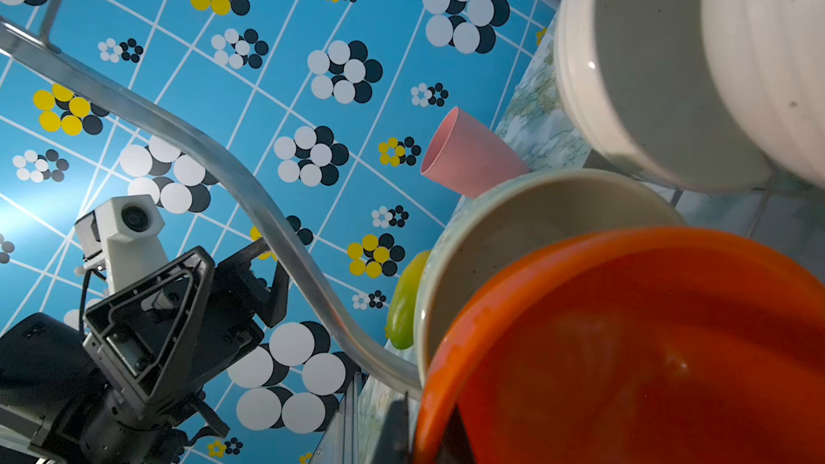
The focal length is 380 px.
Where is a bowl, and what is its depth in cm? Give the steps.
Pixel: (608, 201)
Opposite edges: (415, 310), (632, 180)
Apparent span = sqrt((632 - 415)**2 + (310 - 180)**2) = 253 px
Physical span ~ 8.7 cm
Depth = focal length * physical span / apparent span = 380 * 8.7 / 253 = 13.1 cm
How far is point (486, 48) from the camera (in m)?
0.650
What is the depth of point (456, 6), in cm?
63.4
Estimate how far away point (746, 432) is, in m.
0.107
